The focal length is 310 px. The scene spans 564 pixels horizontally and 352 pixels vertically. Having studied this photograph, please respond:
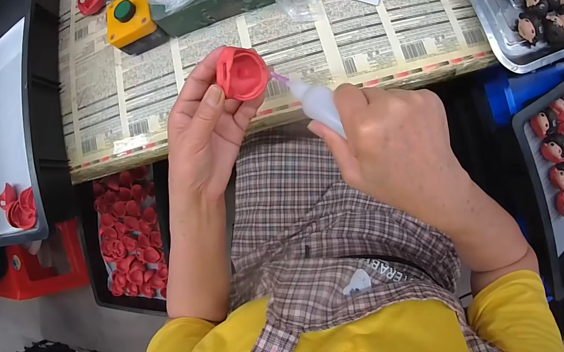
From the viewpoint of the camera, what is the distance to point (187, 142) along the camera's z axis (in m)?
0.264

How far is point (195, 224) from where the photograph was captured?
0.314m

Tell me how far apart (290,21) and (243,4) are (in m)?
0.063

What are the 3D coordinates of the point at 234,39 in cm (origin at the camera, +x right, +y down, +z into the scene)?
(-6.2, -17.1, 36.6)

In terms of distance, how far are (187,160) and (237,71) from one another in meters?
0.094

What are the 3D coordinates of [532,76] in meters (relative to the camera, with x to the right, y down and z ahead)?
(0.466, -0.161, 0.418)

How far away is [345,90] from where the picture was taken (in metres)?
0.215

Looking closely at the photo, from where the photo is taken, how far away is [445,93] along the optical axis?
573 millimetres

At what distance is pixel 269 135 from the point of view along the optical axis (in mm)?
525

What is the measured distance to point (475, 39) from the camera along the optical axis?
0.330m

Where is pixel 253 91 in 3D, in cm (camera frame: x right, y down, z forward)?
(-2.6, -7.6, 27.7)

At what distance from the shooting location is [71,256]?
1153mm

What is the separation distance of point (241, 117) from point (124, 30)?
19.8 cm

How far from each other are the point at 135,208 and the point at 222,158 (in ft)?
2.173

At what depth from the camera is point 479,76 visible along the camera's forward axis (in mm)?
467

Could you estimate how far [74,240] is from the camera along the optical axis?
1.134 meters
